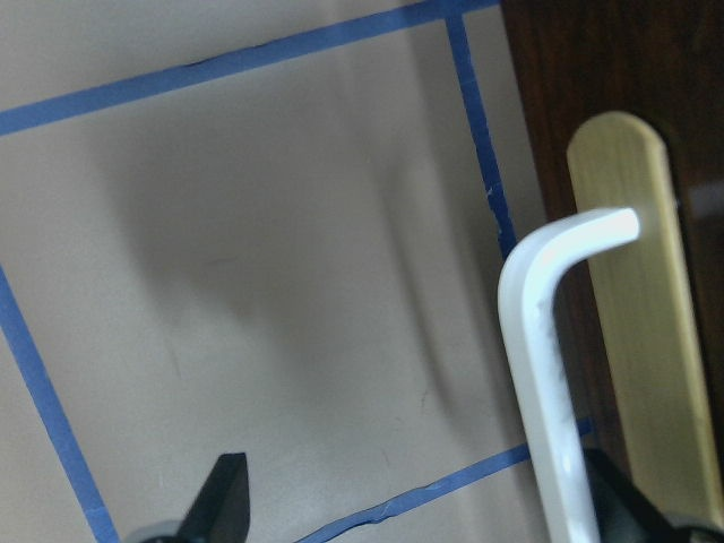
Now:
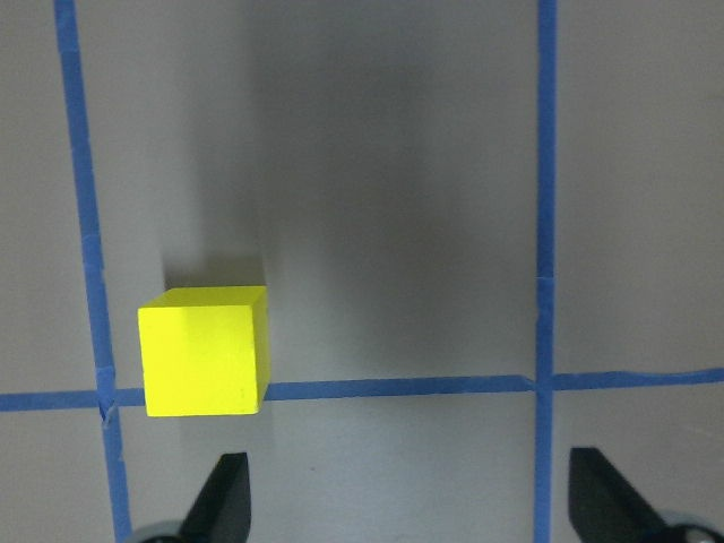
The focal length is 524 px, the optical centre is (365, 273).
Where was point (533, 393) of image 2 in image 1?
out of view
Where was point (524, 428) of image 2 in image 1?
out of view
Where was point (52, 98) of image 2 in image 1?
out of view
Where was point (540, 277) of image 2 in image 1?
[89, 509]
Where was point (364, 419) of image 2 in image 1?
out of view
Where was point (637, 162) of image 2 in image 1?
[150, 358]
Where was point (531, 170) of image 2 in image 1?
[27, 407]
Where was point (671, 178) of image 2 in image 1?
[196, 361]
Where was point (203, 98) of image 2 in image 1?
out of view
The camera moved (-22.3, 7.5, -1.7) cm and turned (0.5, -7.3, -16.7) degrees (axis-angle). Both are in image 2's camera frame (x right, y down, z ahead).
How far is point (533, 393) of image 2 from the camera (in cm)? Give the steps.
Same point in image 1: out of view, so can't triangulate
Depth by eye ≈ 29.4 cm
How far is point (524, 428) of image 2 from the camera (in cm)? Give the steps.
Same point in image 1: out of view, so can't triangulate
Depth by eye ≈ 29.7 cm
